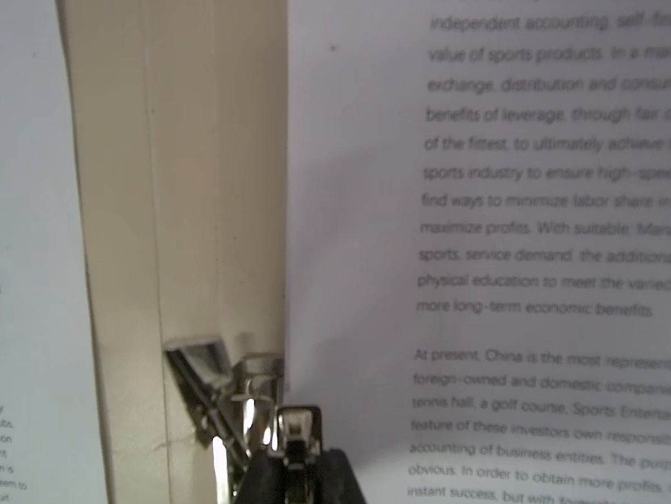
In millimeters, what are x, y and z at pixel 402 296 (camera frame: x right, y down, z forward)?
(18, 11, 106)

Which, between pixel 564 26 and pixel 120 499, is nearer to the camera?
pixel 564 26

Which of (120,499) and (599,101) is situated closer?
(599,101)

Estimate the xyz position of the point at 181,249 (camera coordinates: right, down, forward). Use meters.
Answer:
(-0.046, -0.001, 0.108)

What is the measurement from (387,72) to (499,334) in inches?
2.79

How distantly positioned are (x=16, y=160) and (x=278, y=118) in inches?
3.22

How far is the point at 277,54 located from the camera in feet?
0.327

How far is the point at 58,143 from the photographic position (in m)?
0.106

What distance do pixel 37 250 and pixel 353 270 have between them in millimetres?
97

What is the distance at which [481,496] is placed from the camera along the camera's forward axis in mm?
114

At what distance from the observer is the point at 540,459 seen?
0.369 feet

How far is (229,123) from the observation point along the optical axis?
103mm

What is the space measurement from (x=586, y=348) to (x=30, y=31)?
0.576ft

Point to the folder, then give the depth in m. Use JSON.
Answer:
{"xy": [172, 157], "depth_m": 0.105}

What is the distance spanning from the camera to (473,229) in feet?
0.339

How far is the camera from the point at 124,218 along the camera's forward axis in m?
0.108

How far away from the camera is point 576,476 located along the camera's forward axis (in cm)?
11.3
